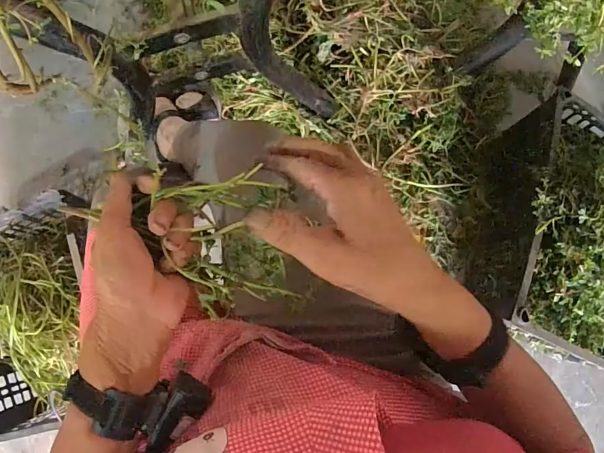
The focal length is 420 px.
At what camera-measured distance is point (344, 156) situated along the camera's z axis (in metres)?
0.292

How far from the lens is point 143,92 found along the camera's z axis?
64.4 centimetres

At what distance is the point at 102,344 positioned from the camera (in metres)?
0.241

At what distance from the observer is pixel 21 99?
3.281 ft

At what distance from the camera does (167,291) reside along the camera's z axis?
27.0cm

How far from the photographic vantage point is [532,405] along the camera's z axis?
0.248 metres

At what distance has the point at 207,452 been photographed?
0.689 feet

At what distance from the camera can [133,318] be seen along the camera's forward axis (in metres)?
0.249

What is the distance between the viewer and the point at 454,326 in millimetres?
252
